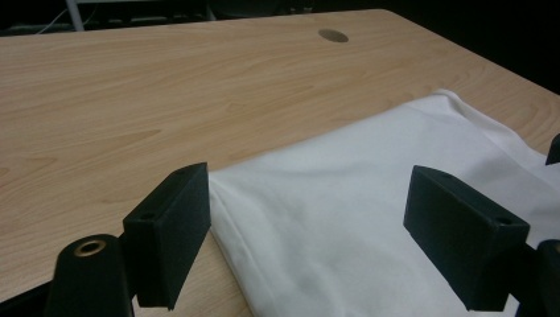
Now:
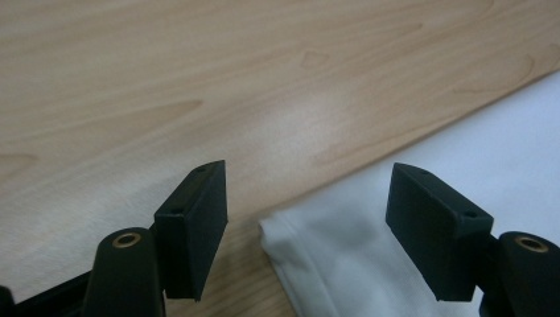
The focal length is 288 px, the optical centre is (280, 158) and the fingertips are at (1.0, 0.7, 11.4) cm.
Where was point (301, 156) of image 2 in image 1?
[222, 156]
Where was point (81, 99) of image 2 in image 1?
[85, 131]
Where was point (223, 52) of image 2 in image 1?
[176, 105]
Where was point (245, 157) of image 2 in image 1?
[185, 157]
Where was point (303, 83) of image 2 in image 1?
[227, 119]
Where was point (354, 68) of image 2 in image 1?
[262, 110]
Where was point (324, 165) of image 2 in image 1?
[236, 160]
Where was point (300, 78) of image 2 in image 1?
[225, 117]
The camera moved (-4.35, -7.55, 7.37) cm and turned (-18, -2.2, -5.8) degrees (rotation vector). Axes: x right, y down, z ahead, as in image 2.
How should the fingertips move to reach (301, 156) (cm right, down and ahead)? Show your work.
In image 1: (222, 156)
Lens distortion: small
Without the rotation = (222, 156) rotated by (18, 2.2, 5.8) degrees = (236, 57)
Shift in y = 57 - 156 = -99 px
Pixels from centre = 57 - 158 = -101 px
Depth = (focal length · move down - pixels from centre · move ahead) / shift = (288 · (-7.55) - (-101) · 7.37) / (-99) = (-2174.4 - (-744.37)) / (-99) = -1430.03 / (-99) = 14.4 cm
Right of the camera = (x - centre x) · depth / focal length = (301 - 280) · 14.4 / 288 = 1.1 cm
Down from the camera = (y - centre y) · depth / focal length = (156 - 158) · 14.4 / 288 = -0.1 cm
From the fingertips = (right, down, depth) - fingertips = (1.1, -0.1, 14.4) - (1.0, 0.7, 11.4) = (0.1, -0.8, 3.0) cm
Between the fingers? no
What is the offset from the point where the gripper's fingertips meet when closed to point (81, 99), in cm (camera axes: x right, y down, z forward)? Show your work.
In image 1: (85, 131)
Lens distortion: small
Without the rotation = (85, 131) rotated by (18, 2.2, 5.8) degrees = (92, 14)
Shift in y = 14 - 99 = -85 px
Pixels from centre = 14 - 158 = -144 px
Depth = (focal length · move down - pixels from centre · move ahead) / shift = (288 · (-7.55) - (-144) · 7.37) / (-85) = (-2174.4 - (-1061.28)) / (-85) = -1113.12 / (-85) = 13.1 cm
Right of the camera = (x - centre x) · depth / focal length = (81 - 280) · 13.1 / 288 = -9.1 cm
Down from the camera = (y - centre y) · depth / focal length = (99 - 158) · 13.1 / 288 = -2.7 cm
From the fingertips = (right, down, depth) - fingertips = (-9.1, -2.7, 13.1) - (1.0, 0.7, 11.4) = (-10.1, -3.4, 1.7) cm
Between the fingers? no
